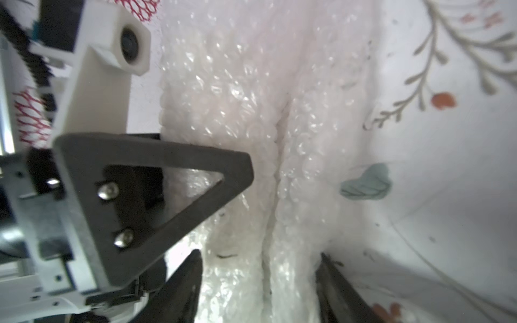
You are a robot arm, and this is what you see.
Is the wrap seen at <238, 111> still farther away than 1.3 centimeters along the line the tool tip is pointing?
Yes.
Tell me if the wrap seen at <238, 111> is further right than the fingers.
No.
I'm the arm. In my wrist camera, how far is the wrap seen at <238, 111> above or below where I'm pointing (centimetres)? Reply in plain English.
Approximately 6.6 centimeters up.
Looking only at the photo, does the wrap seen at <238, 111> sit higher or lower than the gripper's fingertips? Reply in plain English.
The wrap seen at <238, 111> is higher in the photo.
